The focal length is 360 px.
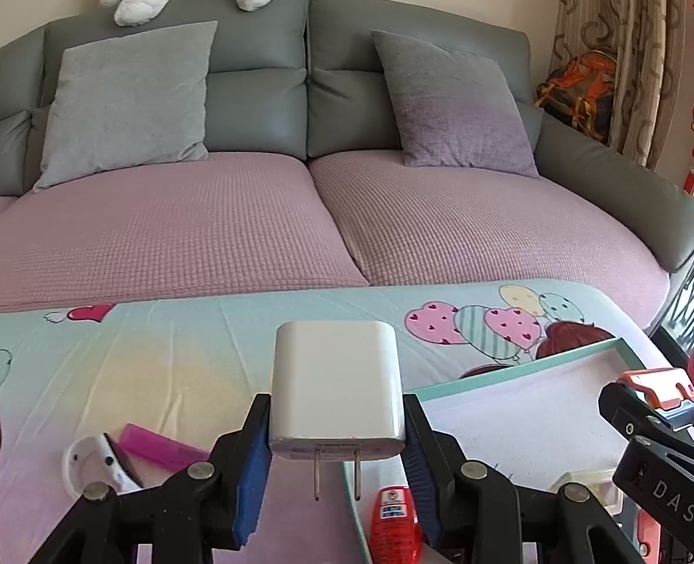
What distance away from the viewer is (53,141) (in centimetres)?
51.9

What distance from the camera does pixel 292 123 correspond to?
81.5 cm

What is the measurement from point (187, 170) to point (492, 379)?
23.92 inches

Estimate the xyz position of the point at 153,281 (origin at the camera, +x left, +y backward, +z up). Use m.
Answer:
(0.209, -0.345, 0.004)

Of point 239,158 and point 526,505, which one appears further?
point 239,158

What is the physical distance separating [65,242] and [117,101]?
379 millimetres

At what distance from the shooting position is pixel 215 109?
2.360ft

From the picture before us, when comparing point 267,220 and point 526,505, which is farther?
point 267,220

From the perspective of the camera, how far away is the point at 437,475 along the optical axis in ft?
0.238

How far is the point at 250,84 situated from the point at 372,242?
1.899 feet

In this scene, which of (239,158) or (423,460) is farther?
(239,158)

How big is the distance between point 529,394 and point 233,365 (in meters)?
0.234

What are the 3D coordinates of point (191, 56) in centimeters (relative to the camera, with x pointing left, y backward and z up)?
(33.9, -62.9, 51.9)

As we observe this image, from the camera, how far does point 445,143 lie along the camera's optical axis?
0.732 metres

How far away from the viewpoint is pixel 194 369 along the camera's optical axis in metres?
0.245

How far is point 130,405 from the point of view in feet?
0.682

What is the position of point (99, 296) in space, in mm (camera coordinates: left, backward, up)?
(269, -320, -10)

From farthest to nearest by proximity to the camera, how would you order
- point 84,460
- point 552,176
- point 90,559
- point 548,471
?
point 552,176 → point 548,471 → point 84,460 → point 90,559

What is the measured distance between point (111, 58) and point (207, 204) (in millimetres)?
519

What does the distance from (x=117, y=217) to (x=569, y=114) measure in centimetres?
140.6

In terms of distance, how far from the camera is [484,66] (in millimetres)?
803

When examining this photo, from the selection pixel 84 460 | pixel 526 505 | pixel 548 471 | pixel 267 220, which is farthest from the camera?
pixel 267 220

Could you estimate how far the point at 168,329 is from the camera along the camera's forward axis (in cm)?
27.5
